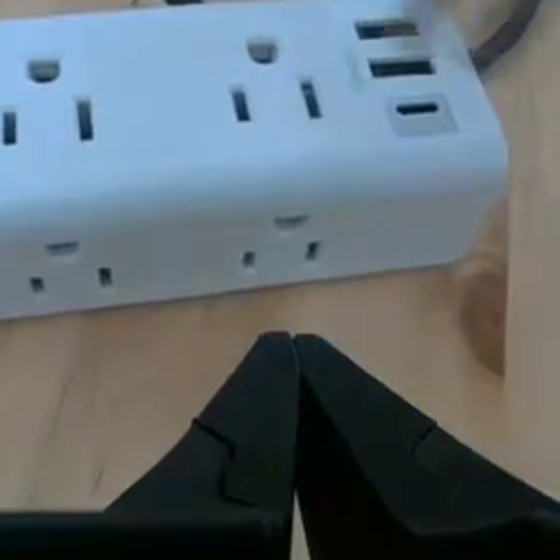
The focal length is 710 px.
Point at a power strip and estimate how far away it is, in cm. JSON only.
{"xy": [91, 161], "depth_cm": 11.9}
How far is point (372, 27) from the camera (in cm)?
13.9
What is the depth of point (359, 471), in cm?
7.0
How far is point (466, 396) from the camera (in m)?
0.14
